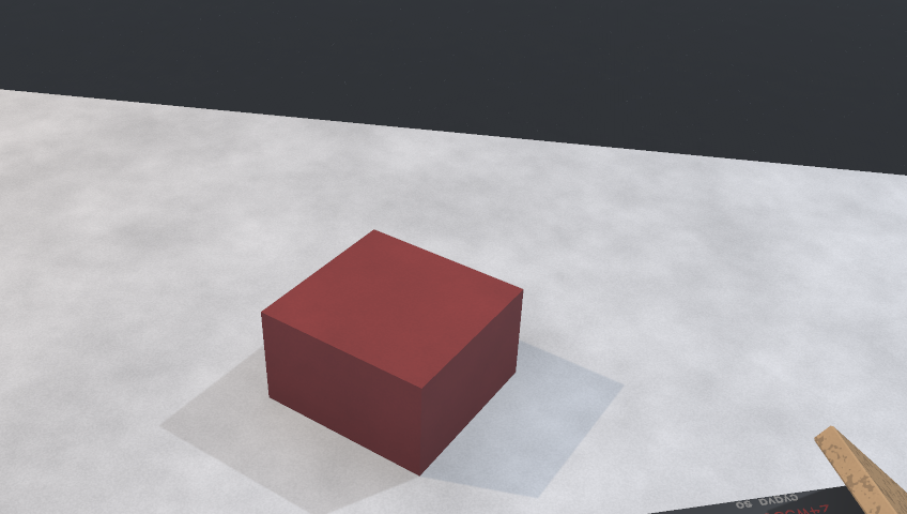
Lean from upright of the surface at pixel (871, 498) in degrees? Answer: 44°
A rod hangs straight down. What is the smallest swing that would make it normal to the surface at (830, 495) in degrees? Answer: 0°
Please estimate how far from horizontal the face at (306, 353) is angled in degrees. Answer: 90°
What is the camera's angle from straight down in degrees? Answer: 56°
